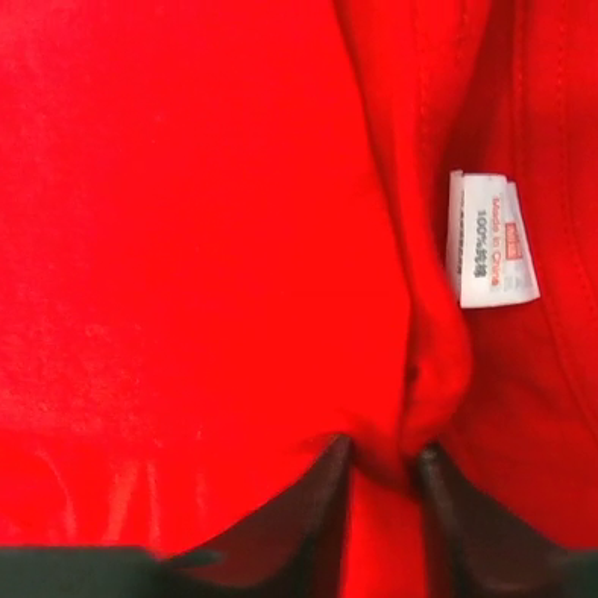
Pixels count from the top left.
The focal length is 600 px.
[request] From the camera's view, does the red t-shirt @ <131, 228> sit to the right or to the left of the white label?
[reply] left
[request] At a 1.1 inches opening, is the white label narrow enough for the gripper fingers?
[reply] yes
